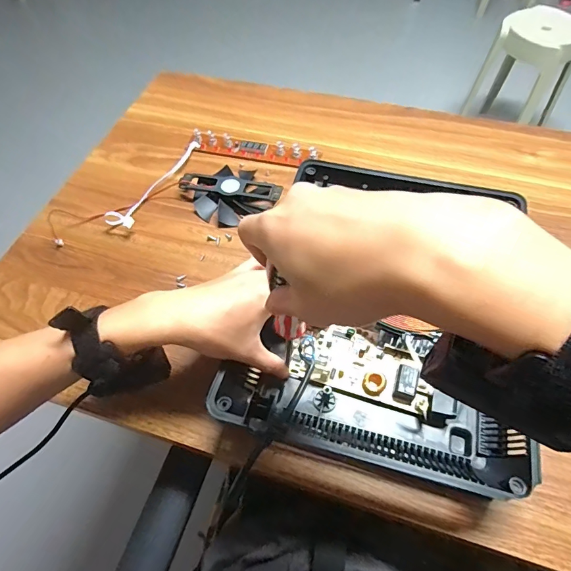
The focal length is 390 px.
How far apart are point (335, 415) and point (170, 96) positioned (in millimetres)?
593

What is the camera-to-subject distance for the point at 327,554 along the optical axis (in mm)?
386

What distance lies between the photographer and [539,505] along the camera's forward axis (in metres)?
0.339

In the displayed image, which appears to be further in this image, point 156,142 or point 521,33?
point 521,33

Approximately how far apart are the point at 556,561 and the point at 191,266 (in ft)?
1.507

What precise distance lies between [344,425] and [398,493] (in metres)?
0.076

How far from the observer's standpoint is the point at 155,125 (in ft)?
2.144

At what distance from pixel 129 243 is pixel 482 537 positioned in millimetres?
495

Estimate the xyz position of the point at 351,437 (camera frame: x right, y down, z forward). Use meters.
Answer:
(0.060, 0.139, 0.355)

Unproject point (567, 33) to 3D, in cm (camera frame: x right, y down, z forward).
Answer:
(95.8, -85.4, 135.2)

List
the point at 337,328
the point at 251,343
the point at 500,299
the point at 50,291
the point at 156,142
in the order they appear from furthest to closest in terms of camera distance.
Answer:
1. the point at 156,142
2. the point at 50,291
3. the point at 337,328
4. the point at 251,343
5. the point at 500,299

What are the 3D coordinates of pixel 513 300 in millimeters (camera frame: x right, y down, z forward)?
(76, 5, 130)

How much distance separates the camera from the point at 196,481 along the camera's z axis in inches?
17.30

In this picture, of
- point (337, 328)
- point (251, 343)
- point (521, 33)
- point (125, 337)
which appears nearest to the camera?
point (125, 337)

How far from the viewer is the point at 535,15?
1420 millimetres

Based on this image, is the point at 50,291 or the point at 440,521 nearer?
the point at 440,521

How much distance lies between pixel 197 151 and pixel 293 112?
175 millimetres

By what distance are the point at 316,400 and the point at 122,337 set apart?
0.185 metres

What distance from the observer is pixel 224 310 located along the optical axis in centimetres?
33.6

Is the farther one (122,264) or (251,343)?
(122,264)

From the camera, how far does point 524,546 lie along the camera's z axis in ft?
1.063

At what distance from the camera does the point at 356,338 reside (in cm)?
40.3

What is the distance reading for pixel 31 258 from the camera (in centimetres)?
50.2
